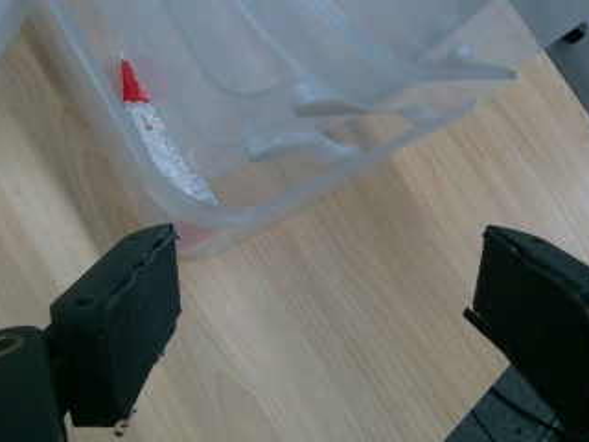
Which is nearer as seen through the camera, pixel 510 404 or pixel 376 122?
pixel 376 122

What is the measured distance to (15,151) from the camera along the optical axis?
8.50 inches

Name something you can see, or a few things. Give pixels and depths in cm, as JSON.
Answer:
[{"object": "red-capped tube", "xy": [155, 139], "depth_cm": 23.0}]

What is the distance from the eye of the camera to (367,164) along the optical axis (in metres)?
0.183

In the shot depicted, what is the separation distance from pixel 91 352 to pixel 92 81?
0.116 meters

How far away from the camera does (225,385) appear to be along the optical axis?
0.220m

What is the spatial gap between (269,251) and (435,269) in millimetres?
129

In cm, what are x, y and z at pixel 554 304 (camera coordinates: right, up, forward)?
(4.6, -1.5, 7.1)

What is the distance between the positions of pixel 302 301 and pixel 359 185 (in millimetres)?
98

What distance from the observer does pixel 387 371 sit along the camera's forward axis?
0.258 meters

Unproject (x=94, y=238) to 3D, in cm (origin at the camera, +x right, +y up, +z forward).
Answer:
(-10.9, -1.0, 21.8)

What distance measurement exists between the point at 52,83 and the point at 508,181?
14.08 inches

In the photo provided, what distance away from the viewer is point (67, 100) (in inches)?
9.23

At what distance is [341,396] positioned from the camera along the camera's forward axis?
24.2cm

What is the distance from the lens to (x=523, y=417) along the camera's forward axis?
3.357ft

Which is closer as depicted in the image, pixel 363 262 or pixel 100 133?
pixel 100 133

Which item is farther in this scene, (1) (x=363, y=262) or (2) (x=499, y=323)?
(1) (x=363, y=262)

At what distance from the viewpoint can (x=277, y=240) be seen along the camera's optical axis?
258 mm
